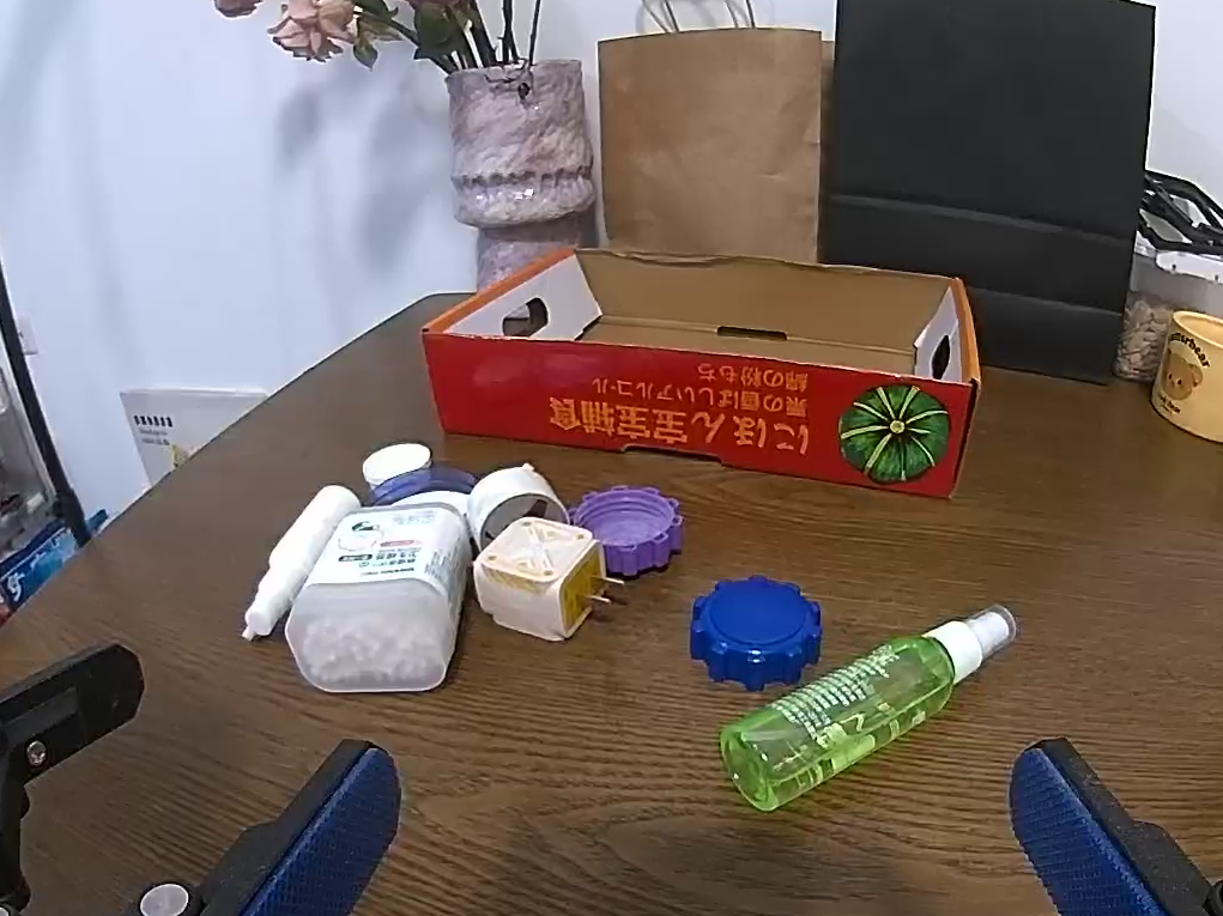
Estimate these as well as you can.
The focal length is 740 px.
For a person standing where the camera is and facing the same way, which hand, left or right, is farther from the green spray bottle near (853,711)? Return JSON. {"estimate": "left"}
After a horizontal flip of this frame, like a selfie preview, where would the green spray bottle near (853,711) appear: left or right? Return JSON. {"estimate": "left"}
